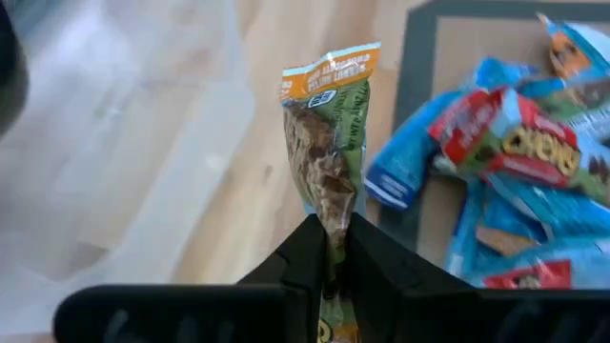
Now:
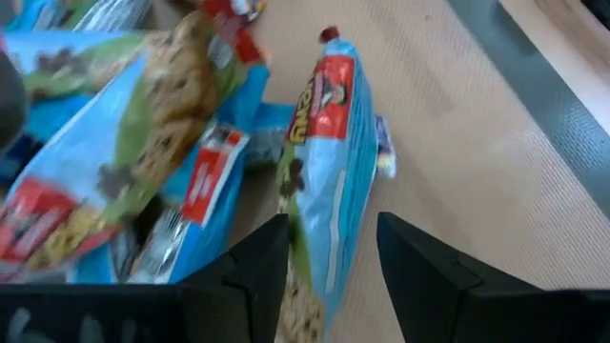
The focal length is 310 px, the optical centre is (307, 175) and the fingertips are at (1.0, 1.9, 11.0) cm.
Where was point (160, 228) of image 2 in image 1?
out of view
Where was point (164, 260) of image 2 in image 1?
out of view
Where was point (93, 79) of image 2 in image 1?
[606, 191]
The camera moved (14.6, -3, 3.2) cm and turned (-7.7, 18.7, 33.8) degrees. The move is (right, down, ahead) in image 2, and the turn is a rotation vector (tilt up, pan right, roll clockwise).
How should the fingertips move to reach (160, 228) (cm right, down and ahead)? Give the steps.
Same point in image 1: out of view, so can't triangulate
Estimated depth ≈ 12.3 cm
Right of the camera = (x - centre x) * depth / focal length = (160 - 307) * 12.3 / 310 = -5.8 cm
Down from the camera = (y - centre y) * depth / focal length = (228 - 175) * 12.3 / 310 = 2.1 cm
Offset = (right, down, depth) - fingertips = (-5.8, 2.1, 12.3) - (1.0, 1.9, 11.0) = (-6.8, 0.2, 1.3) cm
Would the fingertips close on that exact spot? no
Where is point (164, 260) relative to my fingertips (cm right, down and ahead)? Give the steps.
Same point in image 1: out of view, so can't triangulate
Estimated depth ≈ 11.9 cm
Right of the camera = (x - centre x) * depth / focal length = (164 - 307) * 11.9 / 310 = -5.5 cm
Down from the camera = (y - centre y) * depth / focal length = (260 - 175) * 11.9 / 310 = 3.3 cm
Offset = (right, down, depth) - fingertips = (-5.5, 3.3, 11.9) - (1.0, 1.9, 11.0) = (-6.5, 1.4, 0.9) cm
Would the fingertips close on that exact spot? no
